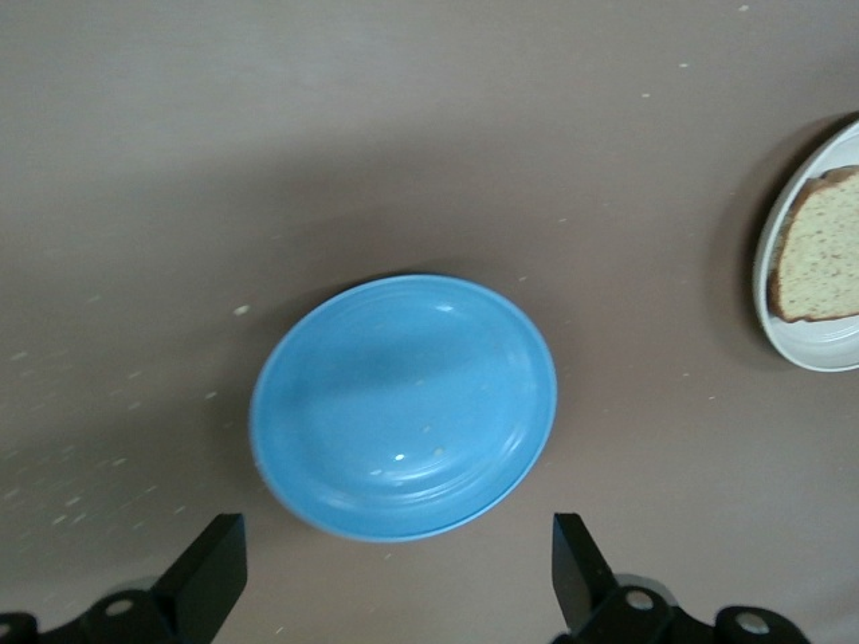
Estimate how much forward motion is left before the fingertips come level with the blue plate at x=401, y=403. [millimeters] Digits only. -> 190
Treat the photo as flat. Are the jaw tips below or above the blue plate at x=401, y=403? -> below
